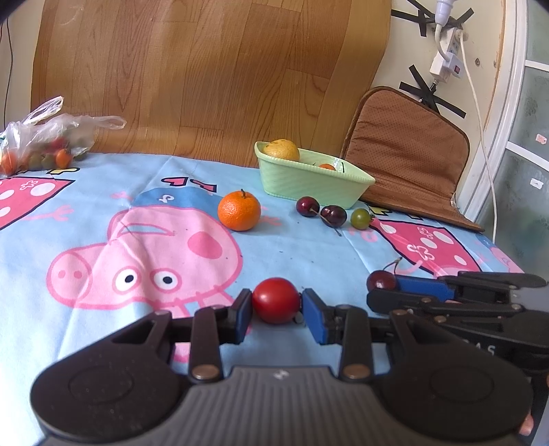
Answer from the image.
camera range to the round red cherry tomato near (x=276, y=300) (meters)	0.145
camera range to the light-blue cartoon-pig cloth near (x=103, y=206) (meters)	0.222
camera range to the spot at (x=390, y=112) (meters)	0.462
